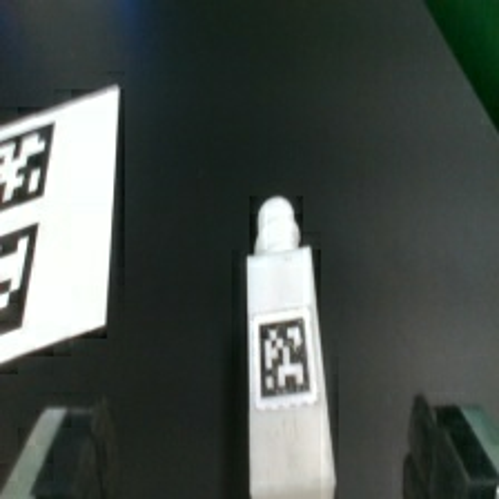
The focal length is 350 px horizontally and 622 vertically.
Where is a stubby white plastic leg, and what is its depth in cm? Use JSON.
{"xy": [290, 435], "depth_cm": 13.1}
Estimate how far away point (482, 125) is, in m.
0.22
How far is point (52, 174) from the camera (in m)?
0.26
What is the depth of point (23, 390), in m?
0.19
